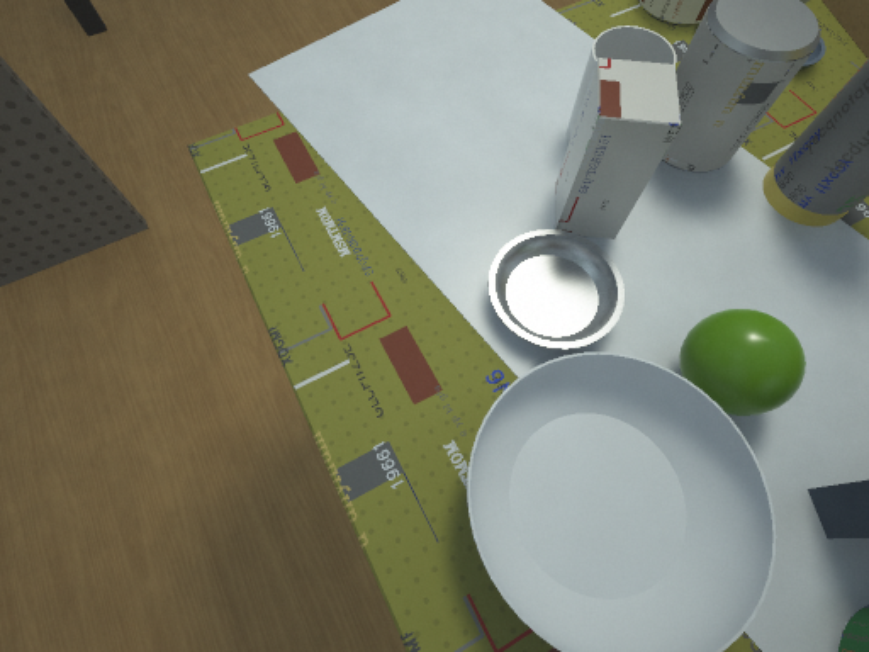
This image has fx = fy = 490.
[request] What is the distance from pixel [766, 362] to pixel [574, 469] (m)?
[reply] 0.125
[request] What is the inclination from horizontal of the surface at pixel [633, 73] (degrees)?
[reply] 0
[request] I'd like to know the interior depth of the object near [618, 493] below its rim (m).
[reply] 0.038
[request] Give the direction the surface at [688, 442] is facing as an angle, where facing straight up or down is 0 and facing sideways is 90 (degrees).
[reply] 41
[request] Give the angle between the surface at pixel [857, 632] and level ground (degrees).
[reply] 90
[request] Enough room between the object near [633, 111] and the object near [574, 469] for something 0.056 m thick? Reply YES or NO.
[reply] YES
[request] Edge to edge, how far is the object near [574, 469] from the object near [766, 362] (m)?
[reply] 0.005
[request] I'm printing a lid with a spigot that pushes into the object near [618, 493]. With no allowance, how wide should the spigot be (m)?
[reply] 0.161
